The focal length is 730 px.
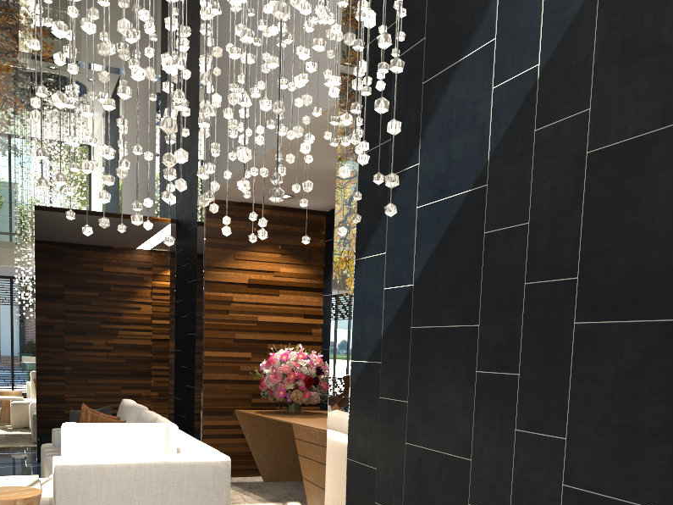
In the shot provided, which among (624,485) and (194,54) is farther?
(194,54)

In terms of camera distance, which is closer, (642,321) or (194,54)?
(642,321)

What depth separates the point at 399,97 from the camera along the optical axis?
12.7 feet

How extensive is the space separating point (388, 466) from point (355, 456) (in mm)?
399

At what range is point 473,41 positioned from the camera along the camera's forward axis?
332cm

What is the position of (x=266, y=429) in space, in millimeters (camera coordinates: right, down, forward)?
(-699, 1724, 7092)

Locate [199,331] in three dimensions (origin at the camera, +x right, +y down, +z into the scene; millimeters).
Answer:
(-1398, 788, 7442)

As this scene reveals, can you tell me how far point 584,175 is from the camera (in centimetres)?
259

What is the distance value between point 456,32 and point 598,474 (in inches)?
79.0

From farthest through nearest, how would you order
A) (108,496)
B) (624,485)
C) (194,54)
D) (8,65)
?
(194,54) > (8,65) > (108,496) > (624,485)

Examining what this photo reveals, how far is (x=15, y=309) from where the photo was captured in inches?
310

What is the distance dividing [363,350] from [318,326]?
12.7 feet

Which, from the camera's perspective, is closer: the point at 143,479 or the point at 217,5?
the point at 217,5

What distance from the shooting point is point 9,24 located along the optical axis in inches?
290

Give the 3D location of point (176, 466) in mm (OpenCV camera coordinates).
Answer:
(-954, 1245, 4168)

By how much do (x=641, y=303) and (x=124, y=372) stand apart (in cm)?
987

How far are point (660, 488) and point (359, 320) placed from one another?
7.09 ft

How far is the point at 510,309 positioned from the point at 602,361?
528 mm

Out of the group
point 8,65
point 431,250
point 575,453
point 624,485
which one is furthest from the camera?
point 8,65

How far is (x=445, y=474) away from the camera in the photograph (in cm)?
311

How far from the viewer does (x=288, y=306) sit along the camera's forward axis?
25.3ft

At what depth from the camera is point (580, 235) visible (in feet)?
8.42

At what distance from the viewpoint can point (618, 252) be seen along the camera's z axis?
94.3 inches
